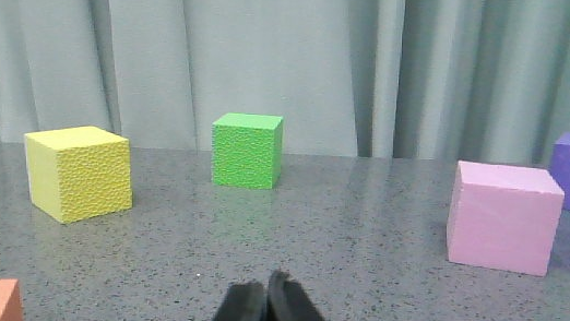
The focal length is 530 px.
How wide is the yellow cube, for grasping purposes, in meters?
0.083 m
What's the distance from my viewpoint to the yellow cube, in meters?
0.409 m
